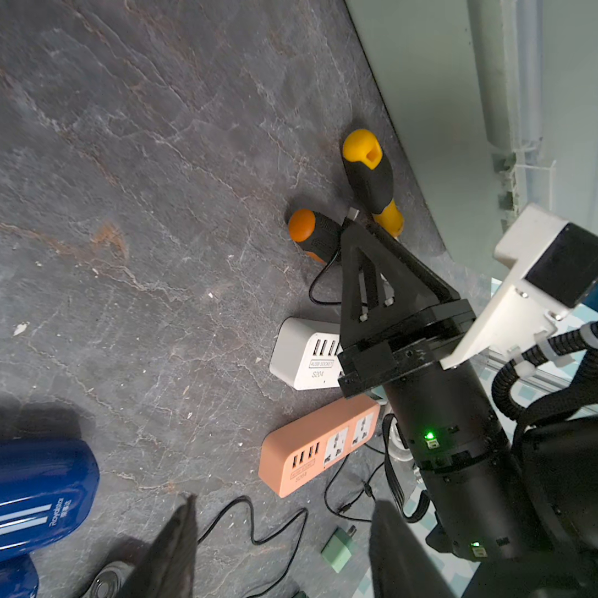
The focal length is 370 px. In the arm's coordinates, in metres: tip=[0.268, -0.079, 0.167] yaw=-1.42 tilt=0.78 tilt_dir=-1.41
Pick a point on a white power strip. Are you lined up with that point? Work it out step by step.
White power strip: at (306, 365)
Going straight down, the gripper lands at: (74, 324)
Gap right in the image: about 0.147 m
Gap up in the image: about -0.075 m
Image right, in the arm's axes = (cos(yaw), sin(yaw)) = (cos(-1.42), sin(-1.42)) = (0.150, -0.989)
Image up, in the arm's axes = (-sin(yaw), cos(yaw)) = (0.989, 0.150)
Move = gap right * image right + gap up * image up = 0.147 * (0.150, -0.989) + (-0.075) * (0.989, 0.150) = (-0.052, -0.157) m
Goal = tip + move = (0.268, -0.079) + (-0.052, -0.157) = (0.216, -0.236) m
Distance to move = sqrt((-0.052)^2 + (-0.157)^2) = 0.165 m
Lined up (within 0.02 m)? 0.165 >= 0.02, so no
